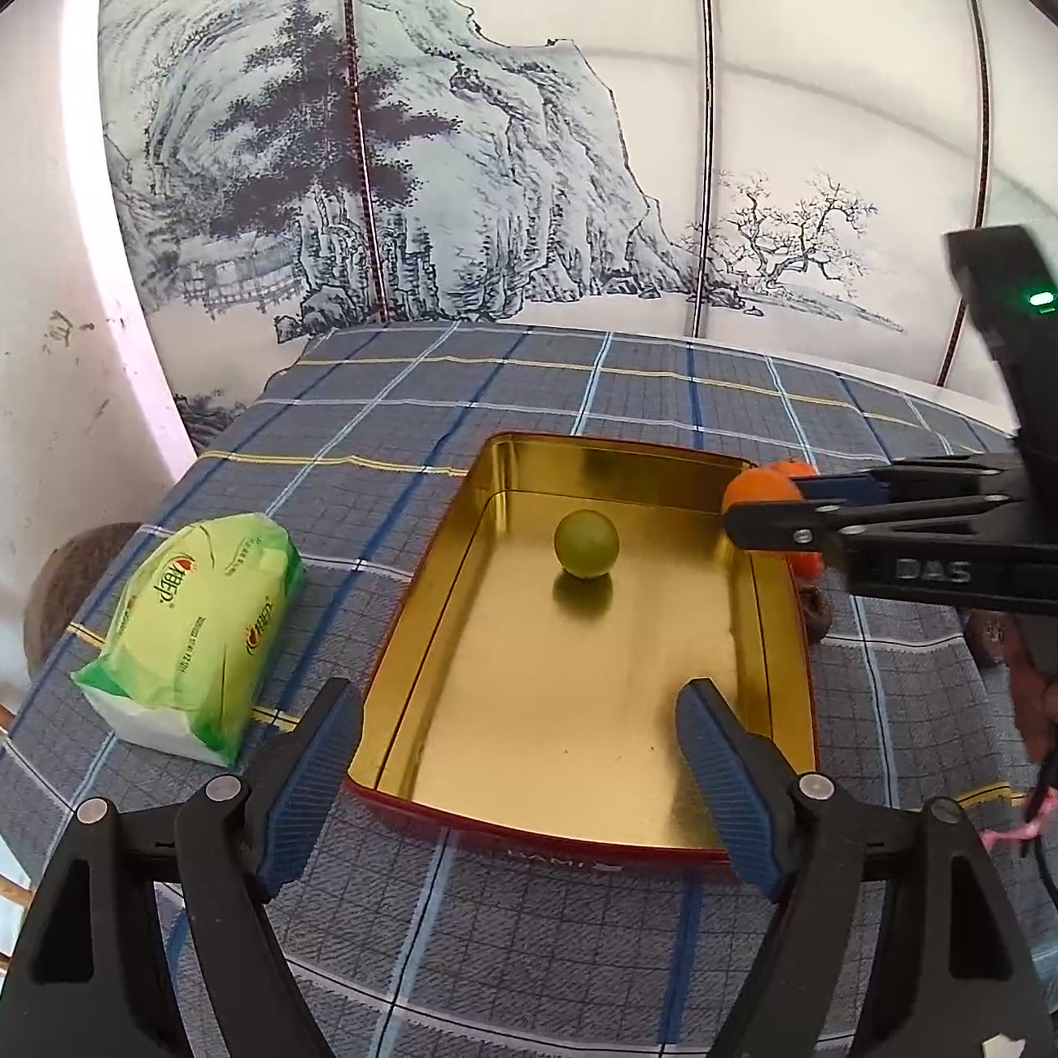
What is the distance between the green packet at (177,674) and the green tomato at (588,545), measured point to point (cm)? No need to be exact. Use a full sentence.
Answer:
The Euclidean distance from the green packet at (177,674) to the green tomato at (588,545) measures 21 cm.
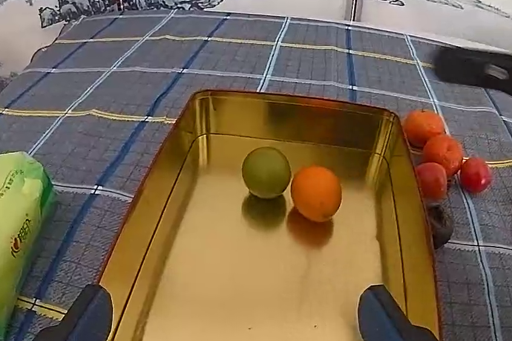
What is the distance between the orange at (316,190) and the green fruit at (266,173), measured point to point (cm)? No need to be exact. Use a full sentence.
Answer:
The Euclidean distance from the orange at (316,190) to the green fruit at (266,173) measures 4 cm.
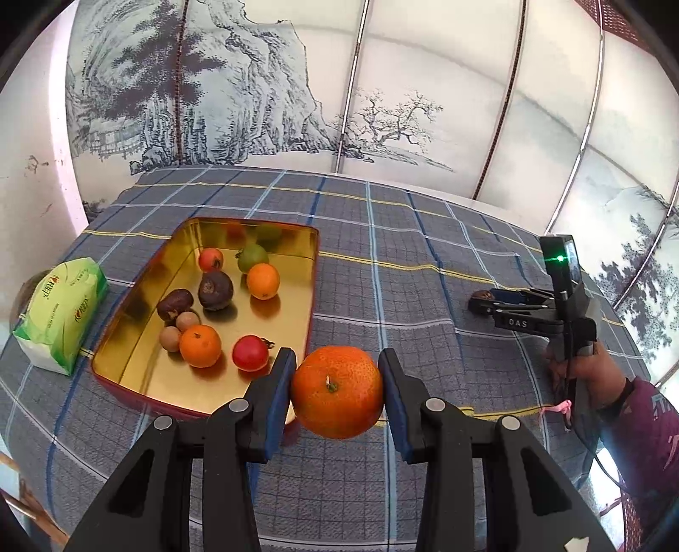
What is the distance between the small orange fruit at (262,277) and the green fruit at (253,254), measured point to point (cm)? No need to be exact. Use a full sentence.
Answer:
The Euclidean distance from the small orange fruit at (262,277) to the green fruit at (253,254) measures 4 cm.
